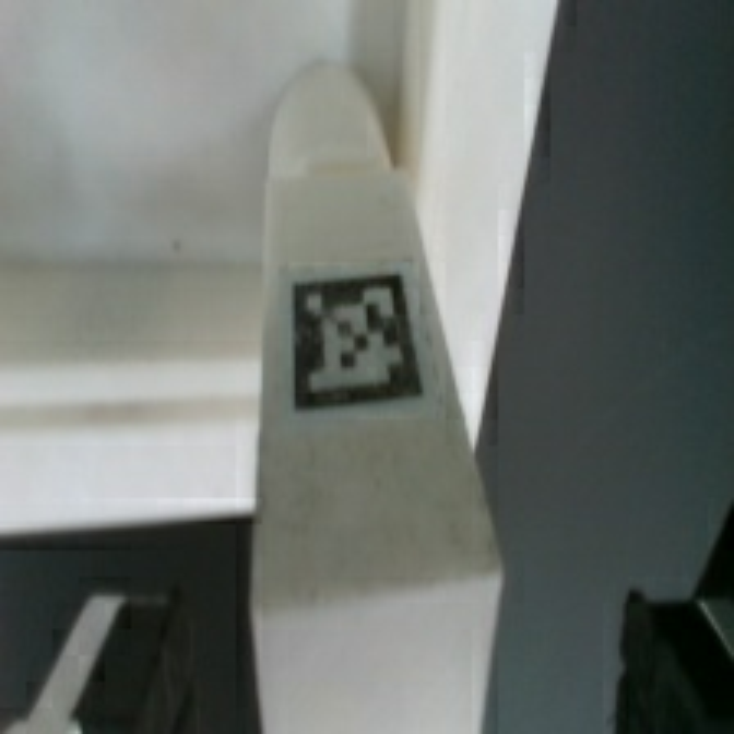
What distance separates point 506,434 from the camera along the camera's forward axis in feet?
0.67

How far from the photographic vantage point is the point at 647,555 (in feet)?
0.81

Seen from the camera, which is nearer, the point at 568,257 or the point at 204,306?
the point at 204,306

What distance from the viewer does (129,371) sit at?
0.440 ft

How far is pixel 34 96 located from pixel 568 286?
0.537 ft

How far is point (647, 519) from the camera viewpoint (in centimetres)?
23.8

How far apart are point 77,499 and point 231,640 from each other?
0.305 feet

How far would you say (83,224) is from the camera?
0.477 feet

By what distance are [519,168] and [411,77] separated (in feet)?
0.10

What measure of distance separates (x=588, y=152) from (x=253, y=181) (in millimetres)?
103

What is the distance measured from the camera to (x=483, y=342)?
145mm

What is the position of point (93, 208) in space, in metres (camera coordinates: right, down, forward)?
(-0.077, -0.024, 0.144)

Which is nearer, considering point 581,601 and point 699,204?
point 699,204

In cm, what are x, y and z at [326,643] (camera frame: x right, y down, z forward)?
(-0.6, 2.0, 6.6)

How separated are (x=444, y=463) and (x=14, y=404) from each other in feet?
0.38

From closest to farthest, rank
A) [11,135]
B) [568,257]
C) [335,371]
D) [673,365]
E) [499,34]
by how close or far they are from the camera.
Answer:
[335,371] < [499,34] < [11,135] < [568,257] < [673,365]

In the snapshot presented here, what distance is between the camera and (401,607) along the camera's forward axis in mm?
66

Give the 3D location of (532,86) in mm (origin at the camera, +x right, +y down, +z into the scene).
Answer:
(37, -35, 119)

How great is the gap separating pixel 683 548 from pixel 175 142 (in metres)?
0.25

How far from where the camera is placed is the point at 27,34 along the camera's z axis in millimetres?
125

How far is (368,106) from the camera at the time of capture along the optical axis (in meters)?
0.14

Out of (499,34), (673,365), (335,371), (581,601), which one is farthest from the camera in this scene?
(581,601)

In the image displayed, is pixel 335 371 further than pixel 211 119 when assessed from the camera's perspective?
No
